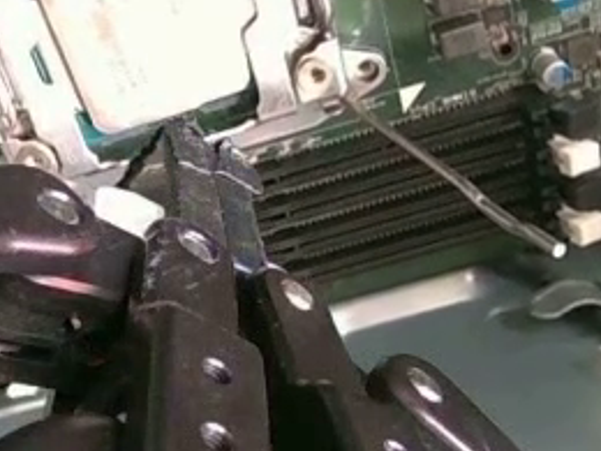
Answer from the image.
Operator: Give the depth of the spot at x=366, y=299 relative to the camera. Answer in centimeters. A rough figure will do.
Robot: 26 centimeters
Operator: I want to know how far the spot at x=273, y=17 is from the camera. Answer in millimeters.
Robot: 206 millimeters
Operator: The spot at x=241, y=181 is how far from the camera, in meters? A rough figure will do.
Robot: 0.15 meters
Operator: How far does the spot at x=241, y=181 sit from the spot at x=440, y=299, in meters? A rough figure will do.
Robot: 0.12 meters
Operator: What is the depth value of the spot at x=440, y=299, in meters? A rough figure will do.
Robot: 0.26 meters
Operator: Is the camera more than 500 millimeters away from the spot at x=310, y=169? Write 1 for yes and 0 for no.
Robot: 0
